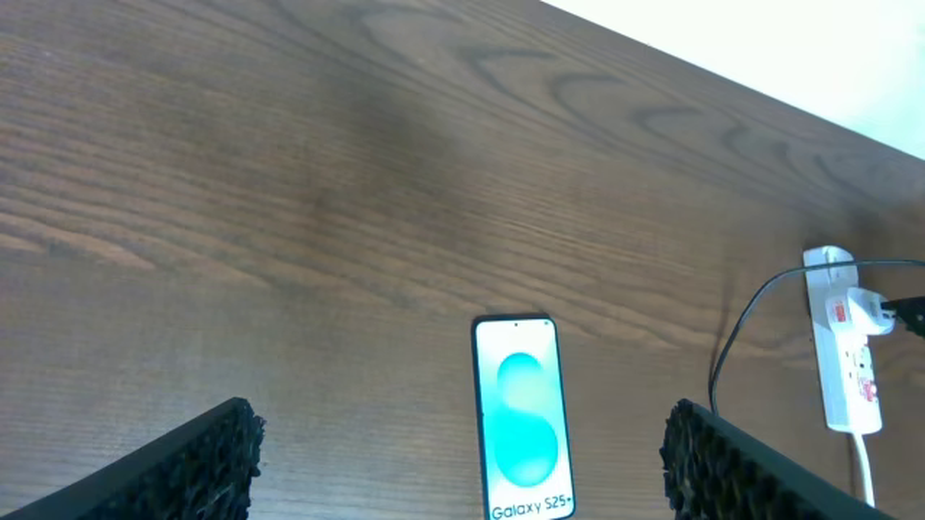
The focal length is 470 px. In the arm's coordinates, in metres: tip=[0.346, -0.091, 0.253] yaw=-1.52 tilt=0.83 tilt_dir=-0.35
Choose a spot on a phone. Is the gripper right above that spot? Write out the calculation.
Phone: pixel (528, 486)
Spot straight below the gripper: (319, 406)
Error right in the image ≈ 0.158 m
Error up in the image ≈ -0.058 m
Image right, in the arm's axes = (cos(yaw), sin(yaw)) = (cos(-1.52), sin(-1.52)) = (0.051, -0.999)
Image up, in the arm's axes = (-sin(yaw), cos(yaw)) = (0.999, 0.051)
Move = error right × image right + error up × image up = 0.158 × (0.051, -0.999) + (-0.058) × (0.999, 0.051) = (-0.050, -0.161) m
Target = tip + move = (0.346, -0.091) + (-0.050, -0.161) = (0.296, -0.252) m
Length of the move = √((-0.050)² + (-0.161)²) = 0.169 m
Lined up (within 0.02 m)? 0.169 ≥ 0.02, so no
